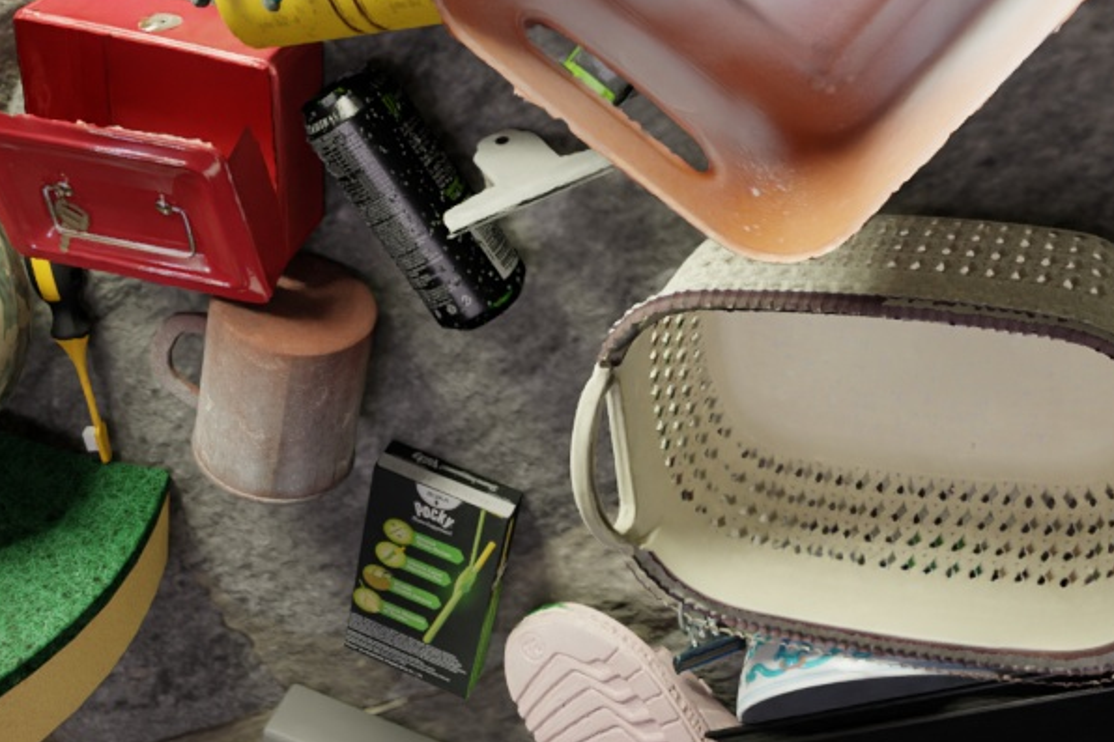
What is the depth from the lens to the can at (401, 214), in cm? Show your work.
Edge pixels: (332, 83), (499, 316)
True span parallel to the image plane ≈ 14.1 cm
Span in pixels = √((499 − 332)² + (316 − 83)²) = 287 px
Focal length ≈ 1720 px
Distance = focal length × true span / span in pixels = 1720 × 14.1 / 287 = 84.5 cm
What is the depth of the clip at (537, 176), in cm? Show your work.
Edge pixels: (445, 226), (604, 157)
True span parallel to the image plane ≈ 8.3 cm
Span in pixels = √((604 − 445)² + (226 − 157)²) = 173 px
Distance = focal length × true span / span in pixels = 1720 × 8.3 / 173 = 82.5 cm
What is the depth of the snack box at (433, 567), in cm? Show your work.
Edge pixels: (451, 463), (402, 670)
True span parallel to the image plane ≈ 12.2 cm
Span in pixels = √((451 − 402)² + (670 − 463)²) = 213 px
Distance = focal length × true span / span in pixels = 1720 × 12.2 / 213 = 98.5 cm
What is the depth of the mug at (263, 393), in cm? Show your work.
Edge pixels: (299, 253), (298, 501)
True span parallel to the image plane ≈ 13.2 cm
Span in pixels = √((299 − 298)² + (501 − 253)²) = 248 px
Distance = focal length × true span / span in pixels = 1720 × 13.2 / 248 = 91.5 cm
